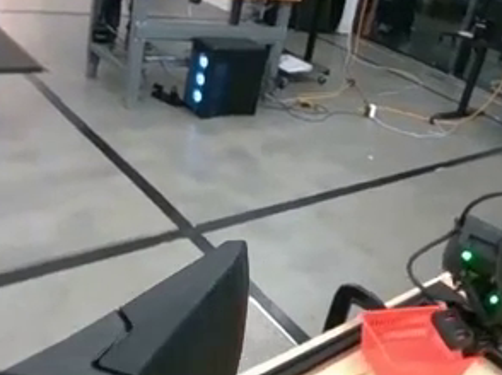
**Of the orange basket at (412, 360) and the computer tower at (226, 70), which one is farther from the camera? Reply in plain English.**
It's the computer tower.

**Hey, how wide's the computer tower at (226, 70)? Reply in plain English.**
The computer tower at (226, 70): about 0.5 meters.

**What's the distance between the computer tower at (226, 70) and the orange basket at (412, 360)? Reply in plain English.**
My estimate is 3.3 meters.

